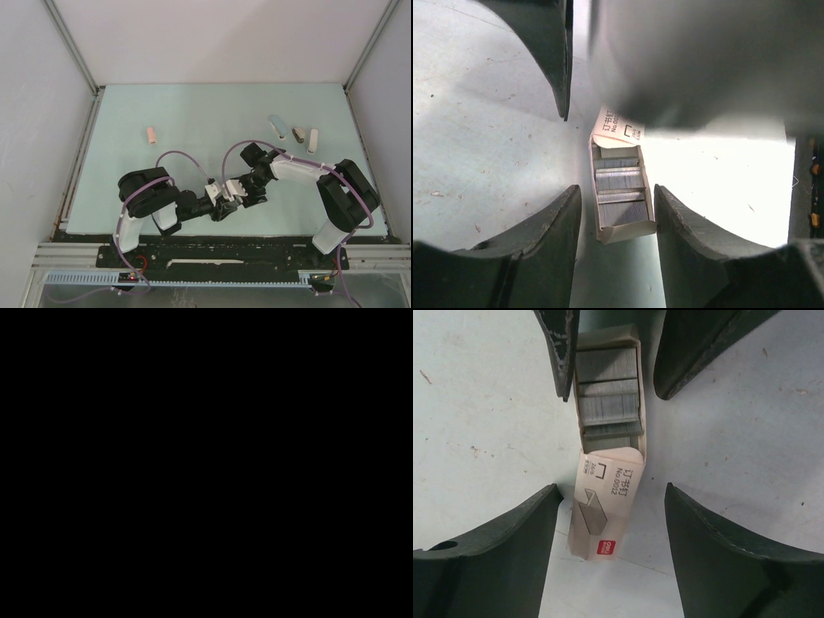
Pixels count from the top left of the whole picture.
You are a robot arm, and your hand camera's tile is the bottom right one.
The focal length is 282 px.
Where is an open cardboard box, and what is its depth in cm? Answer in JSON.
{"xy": [601, 501], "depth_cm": 13.0}
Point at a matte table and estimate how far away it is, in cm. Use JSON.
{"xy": [452, 423], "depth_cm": 13.6}
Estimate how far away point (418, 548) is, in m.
0.165
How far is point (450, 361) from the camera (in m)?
0.125
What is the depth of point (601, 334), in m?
0.114
